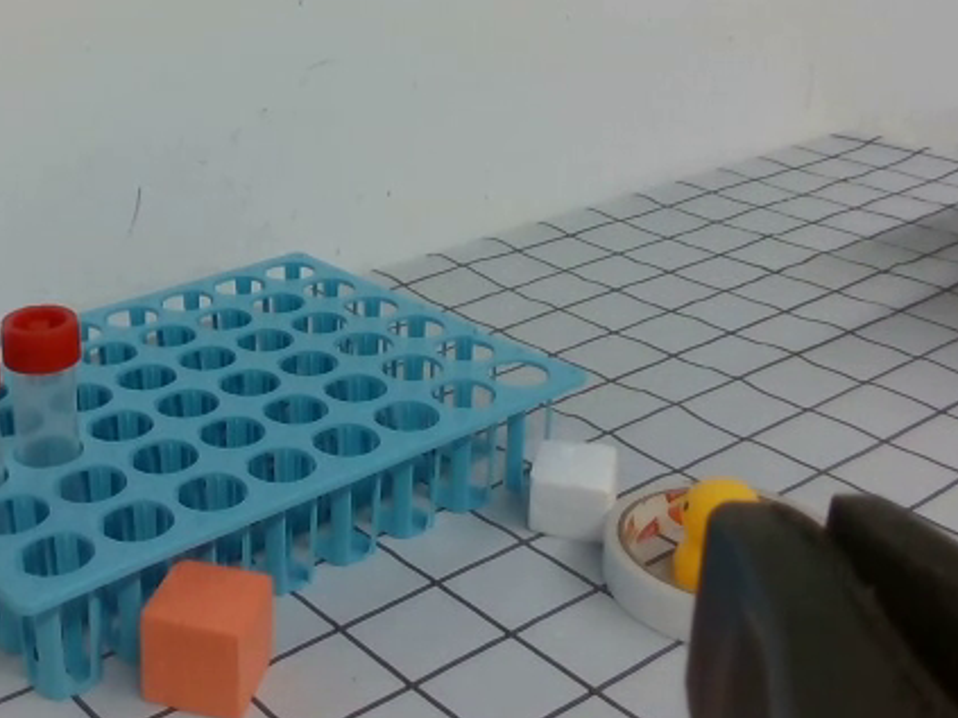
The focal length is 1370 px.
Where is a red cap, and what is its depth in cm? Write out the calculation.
Pixel: (37, 336)
Edge pixels: (3, 339), (80, 339)
Size in the image = 80 - 3 = 77 px
True size ≈ 2.9 cm
Distance = focal length × true size / size in the image = 1370 × 2.9 / 77 = 51.6 cm
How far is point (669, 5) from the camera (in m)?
1.012
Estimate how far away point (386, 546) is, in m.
0.586
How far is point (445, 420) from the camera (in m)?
0.572
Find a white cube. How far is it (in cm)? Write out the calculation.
Pixel: (576, 474)
Edge pixels: (569, 536), (577, 442)
Size in the image = √((577 - 569)² + (536 - 442)²) = 94 px
True size ≈ 4.2 cm
Distance = focal length × true size / size in the image = 1370 × 4.2 / 94 = 61.2 cm
